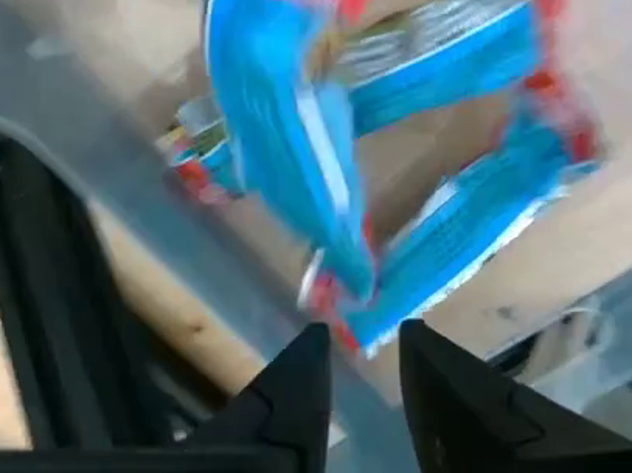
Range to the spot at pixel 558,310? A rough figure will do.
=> 22 centimetres
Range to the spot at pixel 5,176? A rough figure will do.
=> 12 centimetres
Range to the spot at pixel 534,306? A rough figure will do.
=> 22 centimetres
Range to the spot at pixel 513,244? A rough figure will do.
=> 21 centimetres
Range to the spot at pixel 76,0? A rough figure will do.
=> 17 centimetres
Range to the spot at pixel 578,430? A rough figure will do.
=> 6 centimetres
